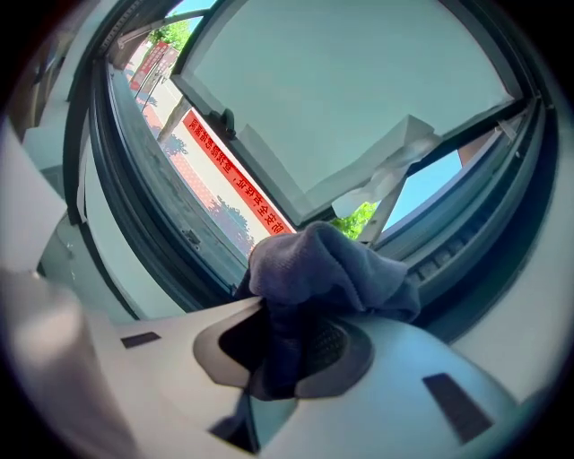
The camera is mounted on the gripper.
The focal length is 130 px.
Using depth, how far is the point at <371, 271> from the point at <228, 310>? 9.0 cm
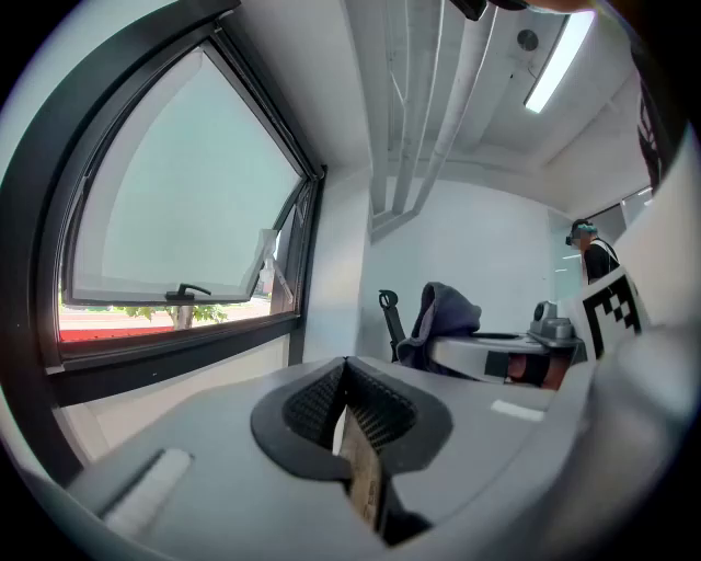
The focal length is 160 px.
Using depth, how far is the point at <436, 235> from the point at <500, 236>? 84.3 cm
